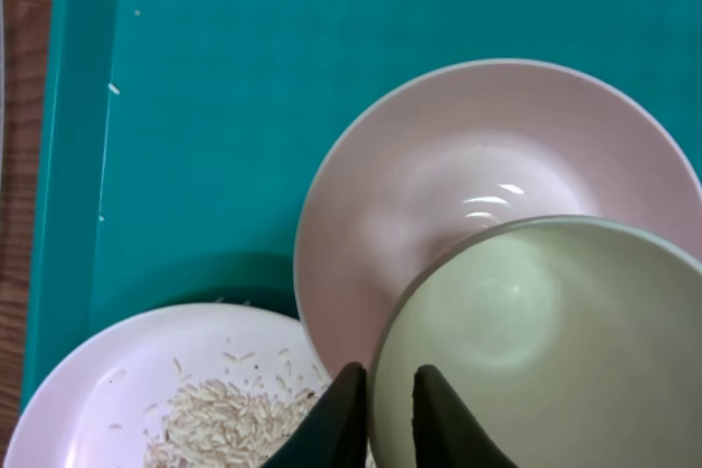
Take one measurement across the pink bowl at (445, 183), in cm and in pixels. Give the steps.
Real span ≈ 10.9 cm
Opposite edges: (295, 246), (674, 143)
Span in pixels = √((674 − 295)² + (246 − 143)²) = 393 px
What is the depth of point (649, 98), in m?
0.161
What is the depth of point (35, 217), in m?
0.168
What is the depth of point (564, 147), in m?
0.140
